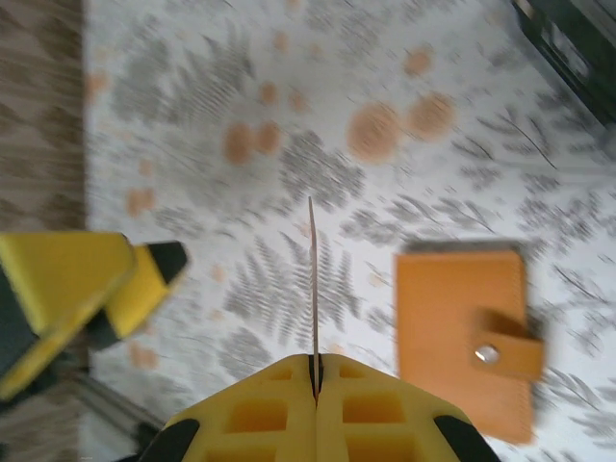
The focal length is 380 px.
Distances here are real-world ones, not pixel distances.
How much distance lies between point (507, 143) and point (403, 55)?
0.302 feet

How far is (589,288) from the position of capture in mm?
190

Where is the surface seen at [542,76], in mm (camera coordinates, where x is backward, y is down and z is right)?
(-200, -83, 125)

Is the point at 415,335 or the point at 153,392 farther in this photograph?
the point at 153,392

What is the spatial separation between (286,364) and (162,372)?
0.44m

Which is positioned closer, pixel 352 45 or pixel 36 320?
pixel 36 320

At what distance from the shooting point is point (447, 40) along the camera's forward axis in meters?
0.23

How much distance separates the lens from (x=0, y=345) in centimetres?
11.4

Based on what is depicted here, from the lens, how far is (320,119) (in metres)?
0.29

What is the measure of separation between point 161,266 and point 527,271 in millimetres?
206

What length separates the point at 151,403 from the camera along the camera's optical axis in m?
0.47

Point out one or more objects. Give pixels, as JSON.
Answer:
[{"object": "beige card", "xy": [314, 270]}]

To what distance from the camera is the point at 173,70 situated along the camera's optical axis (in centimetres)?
42.4

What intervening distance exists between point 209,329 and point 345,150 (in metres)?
0.24

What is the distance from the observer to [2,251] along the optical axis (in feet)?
0.38

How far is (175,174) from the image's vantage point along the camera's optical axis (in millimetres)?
425

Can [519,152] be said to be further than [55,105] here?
No

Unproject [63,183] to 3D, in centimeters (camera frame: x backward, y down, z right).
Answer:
(-61.3, -7.8, -40.9)
